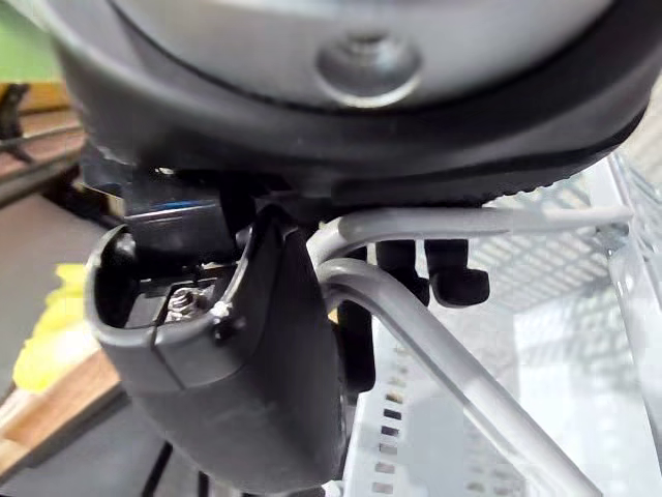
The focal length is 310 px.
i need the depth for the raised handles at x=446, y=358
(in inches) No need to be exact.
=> Its depth is about 3 in.
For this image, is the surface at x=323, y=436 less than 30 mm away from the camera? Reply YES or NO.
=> NO
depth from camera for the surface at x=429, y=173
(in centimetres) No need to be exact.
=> The surface at x=429, y=173 sits about 6 cm away.
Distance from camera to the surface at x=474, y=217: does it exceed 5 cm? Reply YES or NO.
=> YES
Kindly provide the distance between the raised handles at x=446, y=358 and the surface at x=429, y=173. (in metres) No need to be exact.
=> 0.05 m
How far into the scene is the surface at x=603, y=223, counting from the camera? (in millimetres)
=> Estimated at 168 mm.
